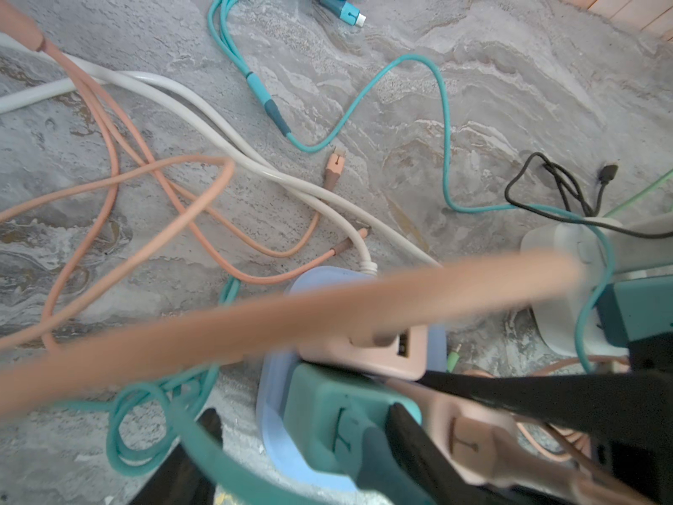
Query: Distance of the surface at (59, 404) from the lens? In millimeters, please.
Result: Approx. 117 mm.
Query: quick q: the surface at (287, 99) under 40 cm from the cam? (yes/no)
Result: Yes.
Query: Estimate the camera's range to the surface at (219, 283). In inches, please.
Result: Approx. 6.2 in.
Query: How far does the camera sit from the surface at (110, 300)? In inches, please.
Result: Approx. 5.3 in.
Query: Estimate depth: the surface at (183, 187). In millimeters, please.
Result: Approx. 160 mm.
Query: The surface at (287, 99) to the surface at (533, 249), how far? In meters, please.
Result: Approx. 0.215 m.
